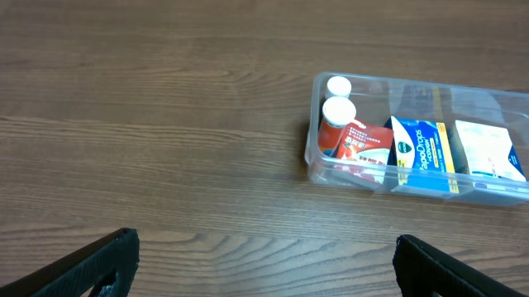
the red packet at (366, 141) distance to camera: 380 mm
fingertip-to-red packet at (366, 141) lateral offset: 143 mm to the right
